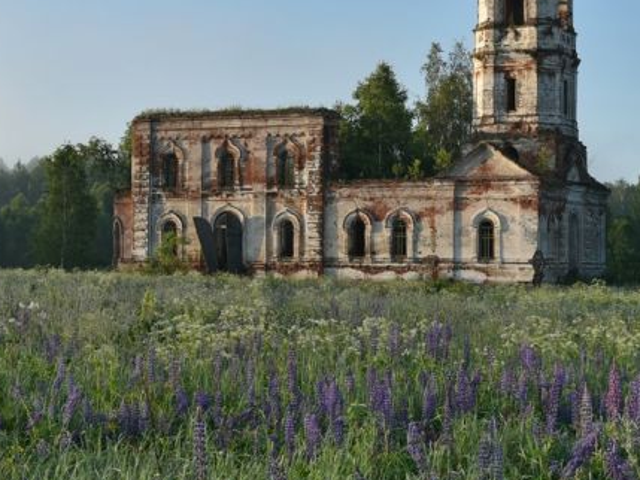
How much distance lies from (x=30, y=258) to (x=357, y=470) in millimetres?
74182

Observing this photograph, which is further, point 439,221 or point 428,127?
point 428,127

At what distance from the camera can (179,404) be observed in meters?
8.42

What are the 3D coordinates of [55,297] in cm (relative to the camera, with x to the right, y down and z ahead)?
(-426, 92, 1839)

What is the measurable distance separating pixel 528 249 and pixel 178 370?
99.9 ft

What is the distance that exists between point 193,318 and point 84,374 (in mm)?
4570

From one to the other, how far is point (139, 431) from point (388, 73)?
178 feet

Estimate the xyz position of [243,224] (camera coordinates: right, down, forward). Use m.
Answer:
(-3.04, -0.68, 44.94)

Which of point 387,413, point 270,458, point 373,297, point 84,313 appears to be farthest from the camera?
point 373,297

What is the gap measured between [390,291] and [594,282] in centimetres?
1419

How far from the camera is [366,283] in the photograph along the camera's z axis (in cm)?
3775

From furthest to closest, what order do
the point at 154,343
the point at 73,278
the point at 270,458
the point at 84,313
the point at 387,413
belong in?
the point at 73,278
the point at 84,313
the point at 154,343
the point at 387,413
the point at 270,458

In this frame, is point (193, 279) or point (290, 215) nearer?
point (193, 279)

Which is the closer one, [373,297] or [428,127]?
[373,297]

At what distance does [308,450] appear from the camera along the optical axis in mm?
6683

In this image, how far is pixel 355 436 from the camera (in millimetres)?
7214

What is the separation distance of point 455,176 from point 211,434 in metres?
33.8

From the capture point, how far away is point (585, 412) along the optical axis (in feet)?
23.2

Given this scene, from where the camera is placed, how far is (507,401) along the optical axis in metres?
8.76

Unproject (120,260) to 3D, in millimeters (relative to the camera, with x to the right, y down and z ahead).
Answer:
(-8329, 795, 47088)

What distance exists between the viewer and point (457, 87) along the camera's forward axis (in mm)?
65816

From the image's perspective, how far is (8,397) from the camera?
901cm

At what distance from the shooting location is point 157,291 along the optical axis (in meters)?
22.5
